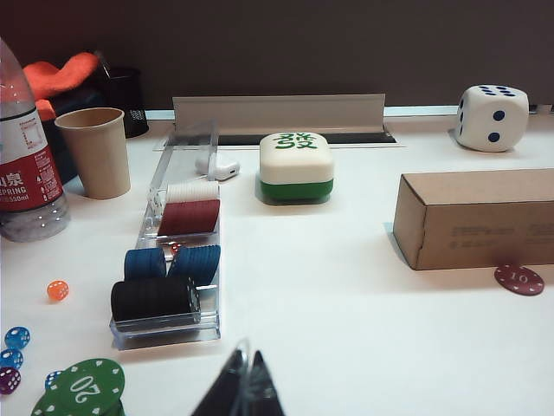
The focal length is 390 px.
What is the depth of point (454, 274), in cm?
35.0
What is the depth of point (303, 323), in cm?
30.2
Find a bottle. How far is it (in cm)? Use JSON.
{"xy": [33, 203], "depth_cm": 38.3}
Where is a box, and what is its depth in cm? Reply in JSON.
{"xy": [486, 218], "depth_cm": 33.4}
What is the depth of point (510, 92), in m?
0.575
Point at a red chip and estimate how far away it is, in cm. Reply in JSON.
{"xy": [518, 279], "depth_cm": 34.1}
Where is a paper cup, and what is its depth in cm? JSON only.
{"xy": [93, 132], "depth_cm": 42.9}
